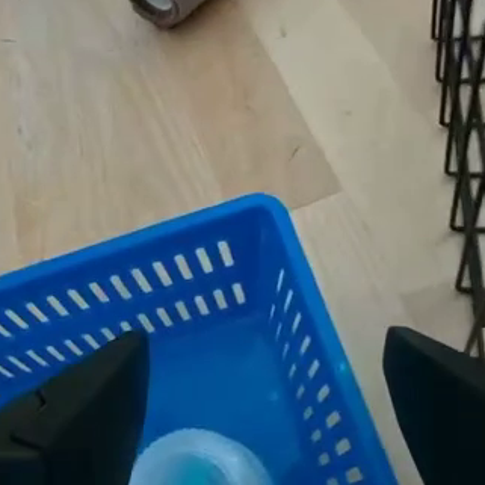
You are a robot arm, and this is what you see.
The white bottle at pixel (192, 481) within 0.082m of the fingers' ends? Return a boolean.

True

